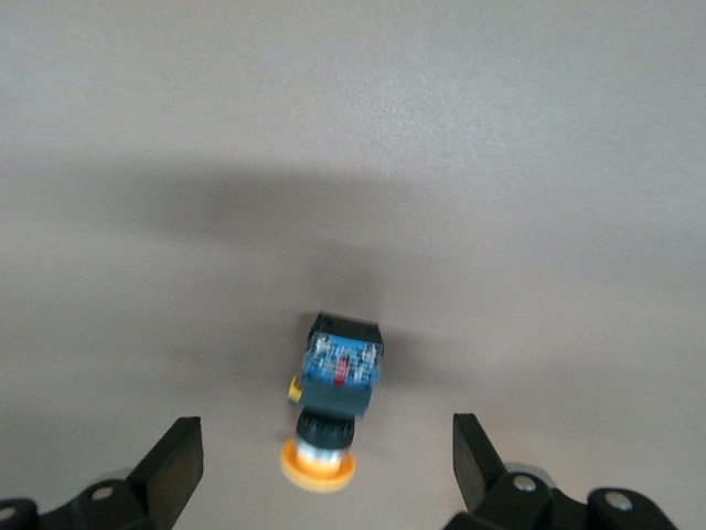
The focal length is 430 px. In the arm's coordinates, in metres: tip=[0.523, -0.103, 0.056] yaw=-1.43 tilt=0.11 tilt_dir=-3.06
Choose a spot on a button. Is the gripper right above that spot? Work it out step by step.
Button: pixel (331, 406)
Going straight down, the gripper lands at: (330, 390)
Gap right in the picture ≈ 0.000 m
Gap up in the picture ≈ -0.008 m
Picture right, in the arm's axes = (cos(yaw), sin(yaw)) = (cos(-1.43), sin(-1.43)) = (0.140, -0.990)
Picture up, in the arm's axes = (-sin(yaw), cos(yaw)) = (0.990, 0.140)
Move = gap right * picture right + gap up * picture up = 0.000 * (0.140, -0.990) + (-0.008) * (0.990, 0.140) = (-0.008, -0.001) m
New position = tip + move = (0.523, -0.103) + (-0.008, -0.001) = (0.515, -0.104) m
Length of the move = sqrt((-0.008)^2 + (-0.001)^2) = 0.008 m
Lined up (within 0.02 m)? 0.008 < 0.02, so yes
